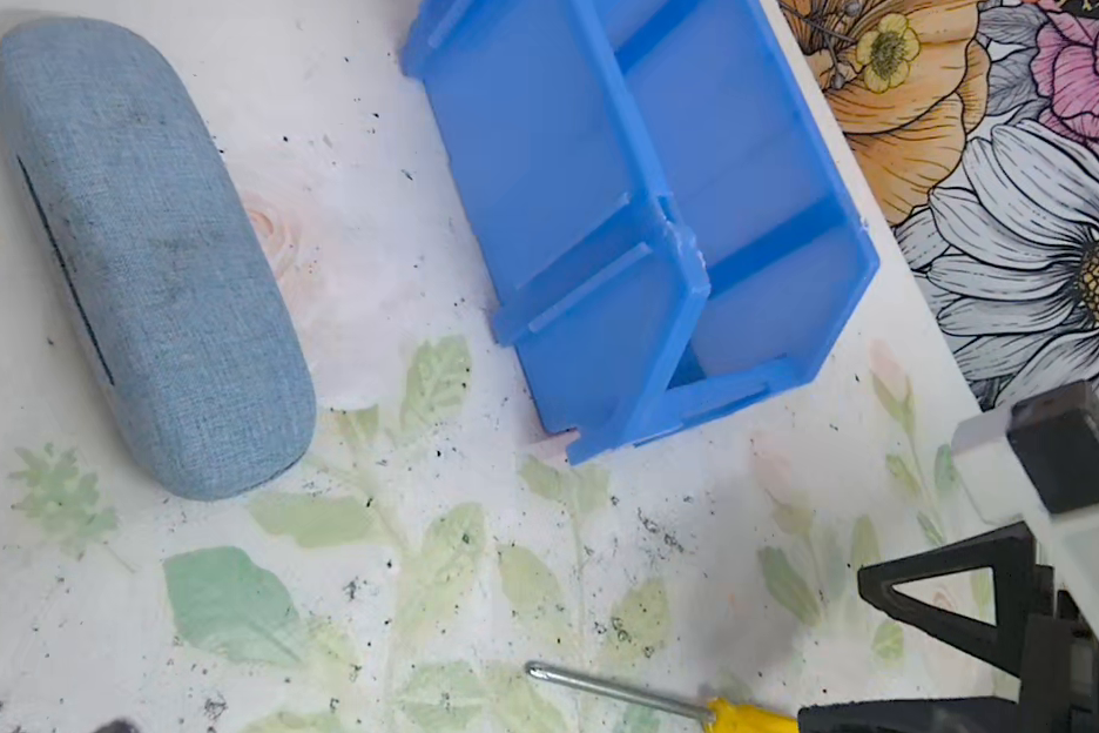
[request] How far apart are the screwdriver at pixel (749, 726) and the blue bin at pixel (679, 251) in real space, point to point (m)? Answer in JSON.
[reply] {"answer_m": 0.204}
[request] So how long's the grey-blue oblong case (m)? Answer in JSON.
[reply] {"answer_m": 0.160}
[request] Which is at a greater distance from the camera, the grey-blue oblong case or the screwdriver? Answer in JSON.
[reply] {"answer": "screwdriver"}
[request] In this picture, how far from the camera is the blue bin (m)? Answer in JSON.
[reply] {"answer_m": 0.285}
